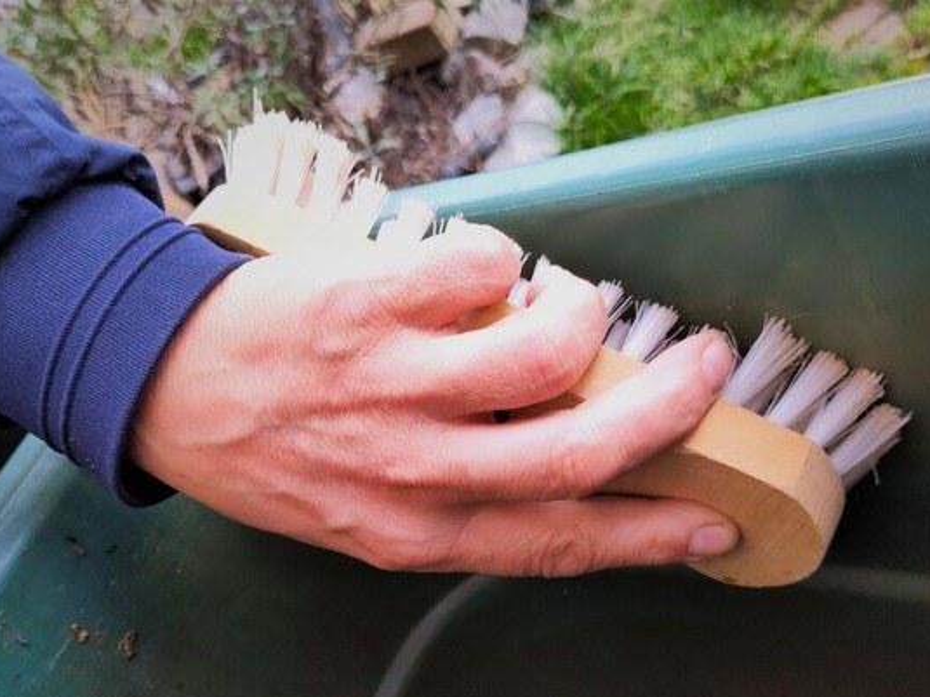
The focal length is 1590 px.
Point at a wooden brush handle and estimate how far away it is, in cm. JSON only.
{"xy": [696, 468], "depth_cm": 43.4}
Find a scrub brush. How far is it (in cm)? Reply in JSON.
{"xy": [717, 463], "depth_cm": 42.8}
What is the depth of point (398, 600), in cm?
57.5
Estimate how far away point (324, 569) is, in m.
0.56
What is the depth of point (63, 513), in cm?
51.5
